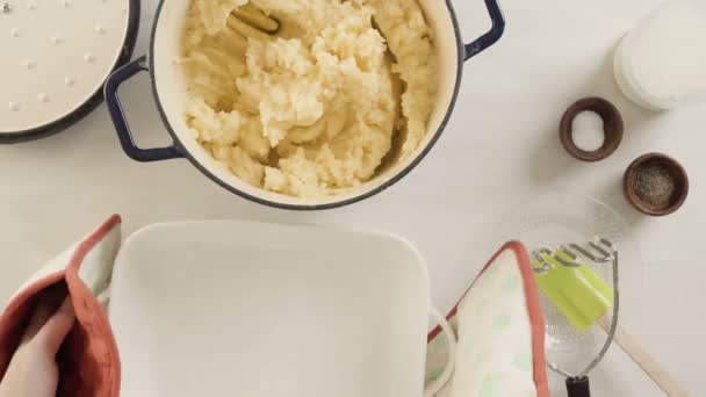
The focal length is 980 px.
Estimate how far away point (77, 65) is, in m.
0.886
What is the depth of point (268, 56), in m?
0.833
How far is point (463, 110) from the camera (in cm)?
93.1
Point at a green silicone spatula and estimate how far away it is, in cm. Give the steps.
Location: (573, 288)
Endpoints: (537, 252), (600, 317)
Apparent span = sqrt((600 - 537)^2 + (317 - 252)^2) = 91 px
True span: about 8.5 cm
Distance = focal length * true span / apparent span = 980 * 8.5 / 91 = 91.5 cm
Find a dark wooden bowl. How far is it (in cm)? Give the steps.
Location: (676, 179)
Endpoints: (625, 173), (688, 195)
Apparent span = sqrt((688 - 625)^2 + (195 - 173)^2) = 67 px
True span: about 6.3 cm
Distance = focal length * true span / apparent span = 980 * 6.3 / 67 = 92.1 cm
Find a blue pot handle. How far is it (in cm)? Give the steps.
Location: (123, 121)
Endpoints: (116, 71), (148, 161)
Apparent span = sqrt((148 - 116)^2 + (161 - 71)^2) = 96 px
True span: about 7.8 cm
Distance = focal length * true span / apparent span = 980 * 7.8 / 96 = 79.6 cm
